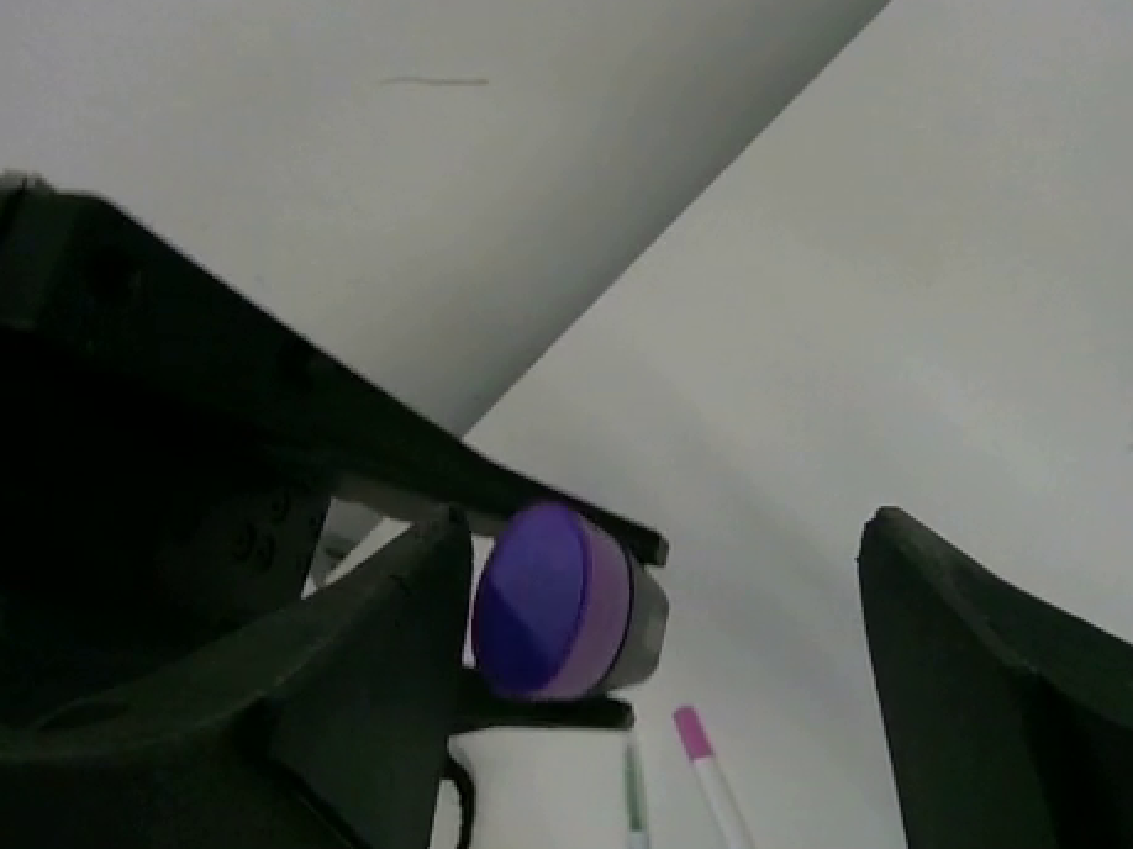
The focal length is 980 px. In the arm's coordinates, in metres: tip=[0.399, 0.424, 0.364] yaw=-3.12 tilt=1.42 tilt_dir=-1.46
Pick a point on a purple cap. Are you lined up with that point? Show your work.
Purple cap: at (549, 600)
Going straight down, the gripper lands at: (1098, 806)
Offset right in the picture ≈ -0.007 m
Offset up in the picture ≈ -0.016 m, after correcting for the viewing angle (in raw pixels, the point is above the landing spot)
Picture right, in the arm's axes = (cos(yaw), sin(yaw)) = (cos(-3.12), sin(-3.12)) = (-1.000, -0.022)
Picture up, in the arm's axes = (-sin(yaw), cos(yaw)) = (0.022, -1.000)
Move = offset right * picture right + offset up * picture up = -0.007 * (-1.000, -0.022) + (-0.016) * (0.022, -1.000) = (0.007, 0.016) m
New position = tip + move = (0.399, 0.424) + (0.007, 0.016) = (0.406, 0.440) m
Length of the move = sqrt(0.007^2 + 0.016^2) = 0.017 m
Lined up (within 0.02 m)? 0.017 < 0.02, so yes
